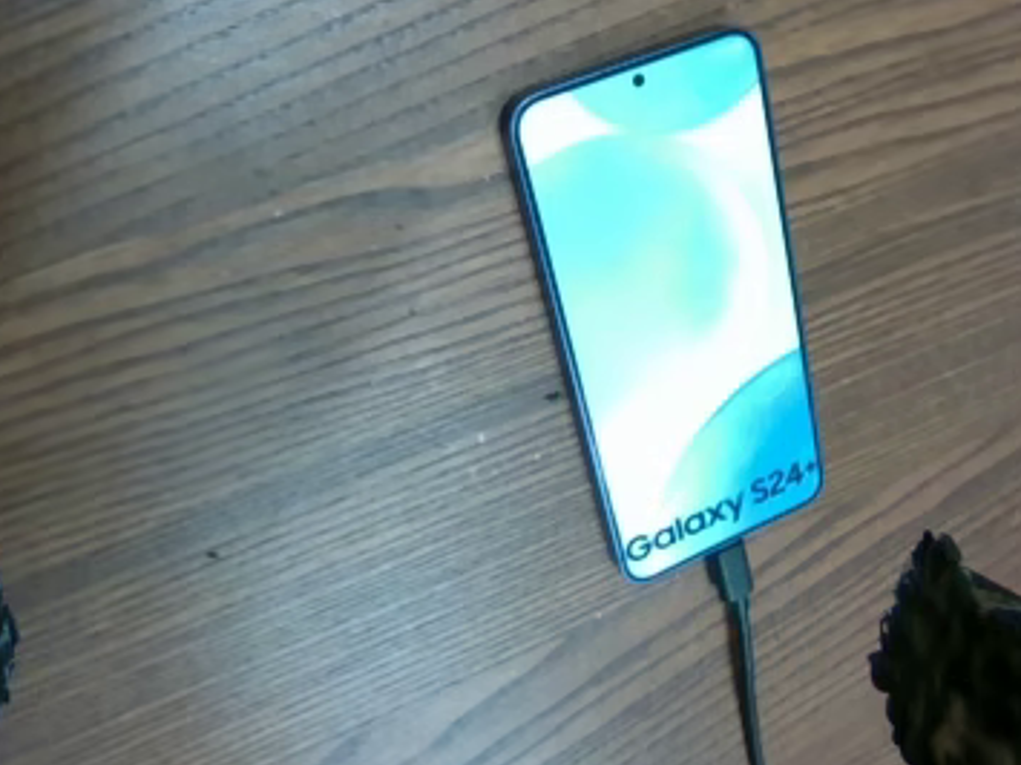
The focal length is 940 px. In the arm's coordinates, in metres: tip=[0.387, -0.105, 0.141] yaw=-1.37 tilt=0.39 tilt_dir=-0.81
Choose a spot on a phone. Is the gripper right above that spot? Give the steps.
Phone: at (639, 139)
Where the gripper would land: (261, 264)
Offset right in the image: about 0.100 m
Offset up in the image: about 0.030 m
Image right, in the arm's axes = (cos(yaw), sin(yaw)) = (cos(-1.37), sin(-1.37)) = (0.199, -0.980)
Image up, in the arm's axes = (-sin(yaw), cos(yaw)) = (0.980, 0.199)
Move = offset right * image right + offset up * image up = 0.100 * (0.199, -0.980) + 0.030 * (0.980, 0.199) = (0.049, -0.092) m
Target = tip + move = (0.387, -0.105) + (0.049, -0.092) = (0.436, -0.197) m
Distance to move = sqrt(0.049^2 + (-0.092)^2) = 0.104 m
Lined up (within 0.02 m)? 0.104 >= 0.02, so no
